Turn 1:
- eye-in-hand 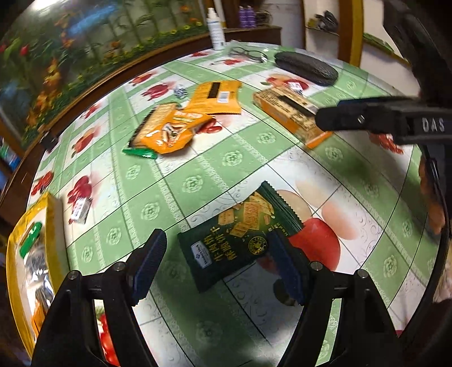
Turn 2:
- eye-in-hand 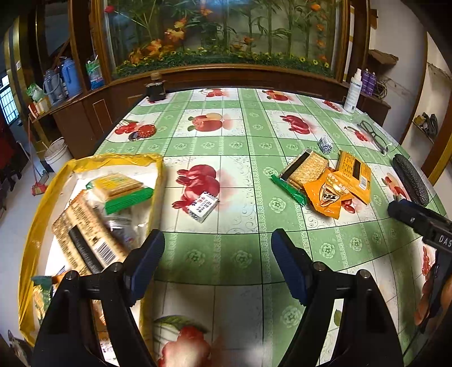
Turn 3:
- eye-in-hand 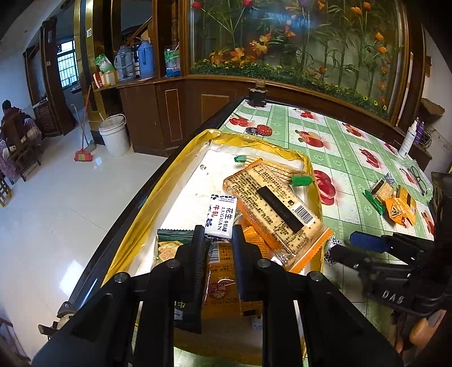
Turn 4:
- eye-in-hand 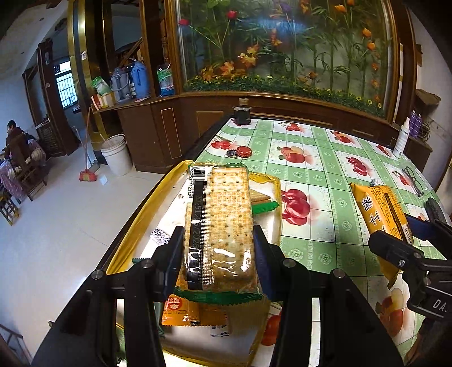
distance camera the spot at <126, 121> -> The camera is 1.372 metres from the spot at <126, 121>.
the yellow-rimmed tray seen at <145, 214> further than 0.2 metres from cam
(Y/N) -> Y.
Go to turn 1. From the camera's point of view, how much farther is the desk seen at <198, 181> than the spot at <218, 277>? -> I'd say 0.058 metres.
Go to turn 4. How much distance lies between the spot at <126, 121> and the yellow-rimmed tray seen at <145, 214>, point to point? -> roughly 1.484 metres
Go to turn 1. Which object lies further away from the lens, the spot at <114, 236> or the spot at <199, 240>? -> the spot at <114, 236>
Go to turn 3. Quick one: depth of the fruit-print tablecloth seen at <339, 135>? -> I'd say 0.429 metres.
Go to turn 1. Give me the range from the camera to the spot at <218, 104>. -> About 0.222 metres.
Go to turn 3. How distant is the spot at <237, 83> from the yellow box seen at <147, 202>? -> They're about 1.221 metres apart.
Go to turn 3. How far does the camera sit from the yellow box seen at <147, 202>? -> Somewhere near 0.175 metres.
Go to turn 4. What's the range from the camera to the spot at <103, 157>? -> 1.878 metres from the camera.
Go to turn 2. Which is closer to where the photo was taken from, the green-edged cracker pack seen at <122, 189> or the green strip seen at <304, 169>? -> The green-edged cracker pack is nearer the lens.
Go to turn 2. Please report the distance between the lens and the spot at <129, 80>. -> It's 0.959 metres away.
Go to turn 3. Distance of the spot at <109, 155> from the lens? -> Looks like 1.649 metres.
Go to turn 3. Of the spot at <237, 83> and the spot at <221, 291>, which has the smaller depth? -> The nearer one is the spot at <221, 291>.
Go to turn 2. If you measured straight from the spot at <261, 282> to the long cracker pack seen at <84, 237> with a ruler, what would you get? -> That's roughly 0.173 metres.
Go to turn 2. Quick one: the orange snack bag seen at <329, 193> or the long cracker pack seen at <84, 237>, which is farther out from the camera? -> The orange snack bag, by depth.
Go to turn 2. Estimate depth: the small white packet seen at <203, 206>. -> About 0.197 metres from the camera.
